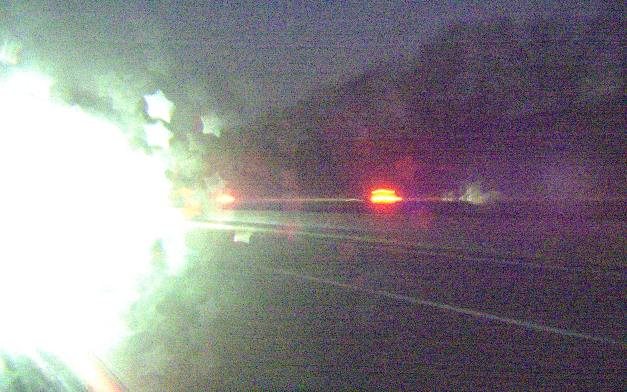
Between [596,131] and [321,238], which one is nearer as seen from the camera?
[321,238]

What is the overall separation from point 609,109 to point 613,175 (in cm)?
1704

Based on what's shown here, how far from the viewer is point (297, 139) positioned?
7647 centimetres

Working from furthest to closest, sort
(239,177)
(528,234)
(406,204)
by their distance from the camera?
(239,177)
(406,204)
(528,234)

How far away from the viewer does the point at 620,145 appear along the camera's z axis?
2878cm

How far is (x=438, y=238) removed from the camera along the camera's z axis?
9728 millimetres

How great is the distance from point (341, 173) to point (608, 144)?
29.4m

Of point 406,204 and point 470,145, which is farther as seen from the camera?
point 470,145

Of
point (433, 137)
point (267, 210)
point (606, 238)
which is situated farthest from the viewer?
point (433, 137)

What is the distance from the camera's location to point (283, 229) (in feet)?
46.7

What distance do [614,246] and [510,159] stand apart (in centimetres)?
2967

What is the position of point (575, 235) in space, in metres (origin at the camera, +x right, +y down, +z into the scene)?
(6.24, 0.93, 7.62)

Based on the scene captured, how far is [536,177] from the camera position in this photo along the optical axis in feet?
101

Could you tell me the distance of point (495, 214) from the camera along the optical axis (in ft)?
29.2

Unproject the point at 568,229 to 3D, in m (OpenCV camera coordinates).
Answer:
(6.17, 0.81, 7.74)

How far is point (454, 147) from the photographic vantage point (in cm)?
4819

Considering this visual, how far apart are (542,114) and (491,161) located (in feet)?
30.8

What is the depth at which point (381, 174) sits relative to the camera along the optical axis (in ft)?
142

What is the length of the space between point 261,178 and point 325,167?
15.8 meters

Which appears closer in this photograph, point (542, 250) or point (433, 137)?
point (542, 250)

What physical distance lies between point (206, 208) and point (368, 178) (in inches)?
1087

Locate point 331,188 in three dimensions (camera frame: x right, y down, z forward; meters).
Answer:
(3.34, -0.90, 47.85)

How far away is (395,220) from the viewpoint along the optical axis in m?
10.7
